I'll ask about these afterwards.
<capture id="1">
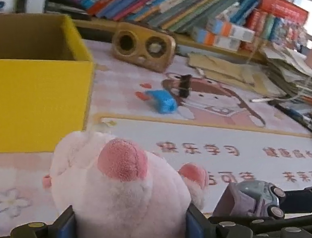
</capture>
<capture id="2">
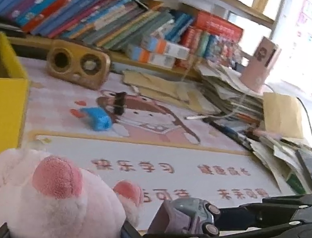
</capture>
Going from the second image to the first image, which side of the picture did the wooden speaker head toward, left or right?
right

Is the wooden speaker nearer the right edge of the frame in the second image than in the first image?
no

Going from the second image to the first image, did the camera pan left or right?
left

